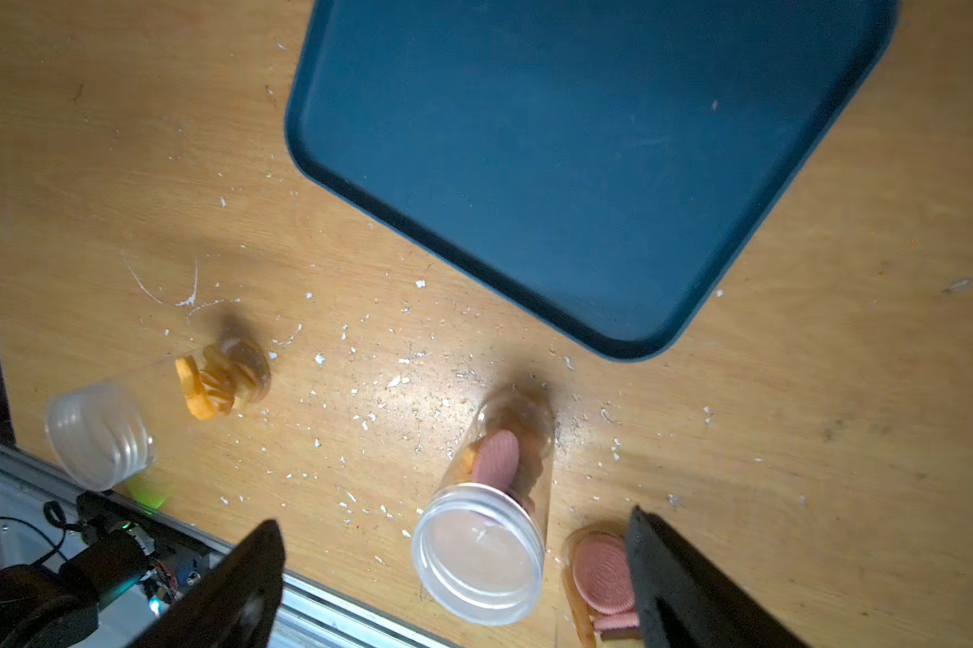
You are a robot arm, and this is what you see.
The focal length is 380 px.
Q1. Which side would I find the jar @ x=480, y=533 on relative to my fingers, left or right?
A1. Right

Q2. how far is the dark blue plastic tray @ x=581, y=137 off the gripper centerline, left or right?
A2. 3.1 inches to the right

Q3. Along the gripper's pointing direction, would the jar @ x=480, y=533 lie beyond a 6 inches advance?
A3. No

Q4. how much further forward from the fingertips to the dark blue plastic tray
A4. 7.7 inches

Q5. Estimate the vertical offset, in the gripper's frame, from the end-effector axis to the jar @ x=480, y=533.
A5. 3.0 inches down

